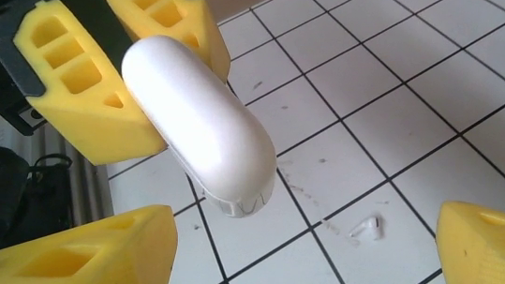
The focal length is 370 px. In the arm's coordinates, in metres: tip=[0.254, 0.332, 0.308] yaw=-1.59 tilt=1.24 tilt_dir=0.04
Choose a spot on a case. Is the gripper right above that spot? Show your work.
Case: at (200, 126)
Spot straight below the gripper: below the image
Offset right in the image ≈ -0.021 m
Offset up in the image ≈ 0.018 m
Image right, in the arm's axes = (cos(yaw), sin(yaw)) = (cos(-1.59), sin(-1.59)) = (-0.019, -1.000)
Image up, in the arm's axes = (-sin(yaw), cos(yaw)) = (1.000, -0.019)
Move = offset right × image right + offset up × image up = -0.021 × (-0.019, -1.000) + 0.018 × (1.000, -0.019) = (0.018, 0.021) m
Target = tip + move = (0.254, 0.332) + (0.018, 0.021) = (0.272, 0.353) m
Distance to move = √(0.018² + 0.021²) = 0.028 m
Lined up (within 0.02 m)? 0.028 ≥ 0.02, so no
